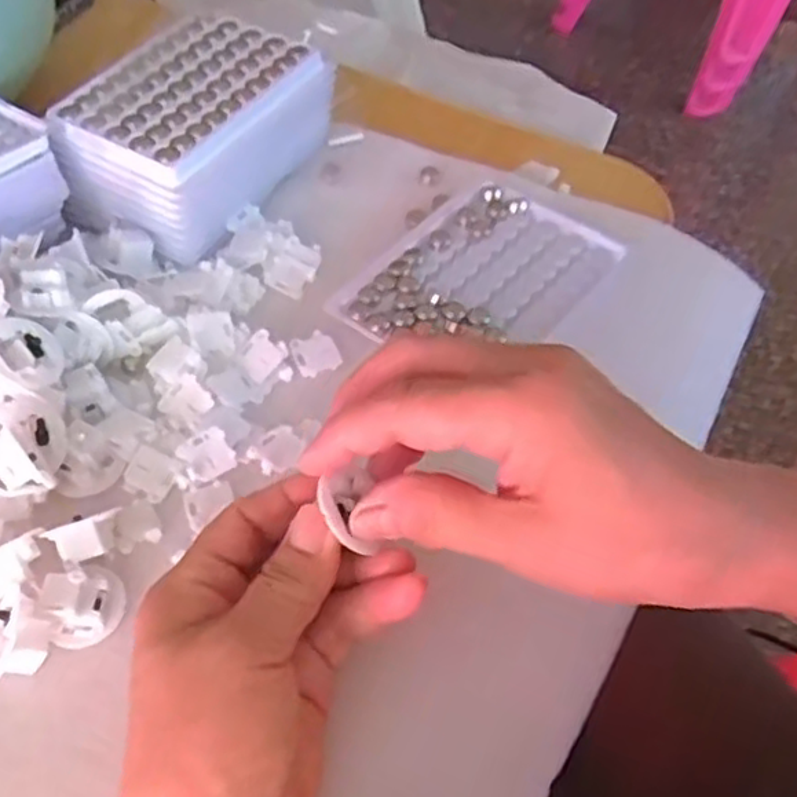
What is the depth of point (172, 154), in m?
0.41
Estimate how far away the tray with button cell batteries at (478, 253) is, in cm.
40.3
